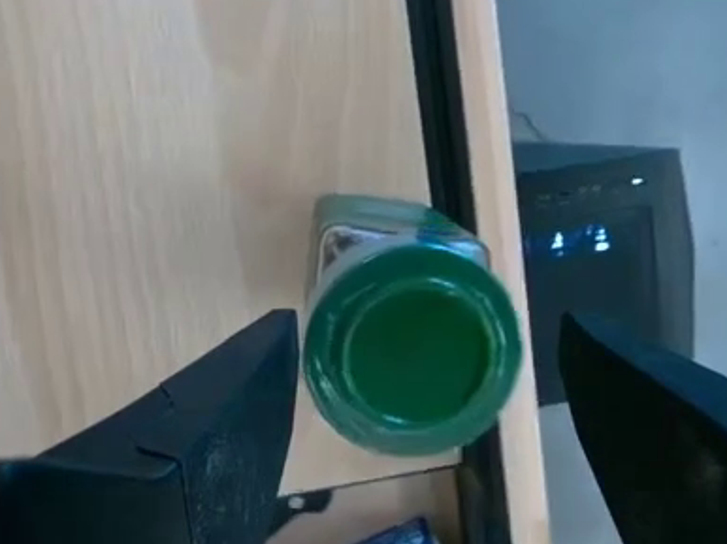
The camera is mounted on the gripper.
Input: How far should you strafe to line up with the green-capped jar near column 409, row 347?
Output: left: 0.004 m
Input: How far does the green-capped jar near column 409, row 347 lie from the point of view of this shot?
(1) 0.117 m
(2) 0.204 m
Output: (1) 0.117 m
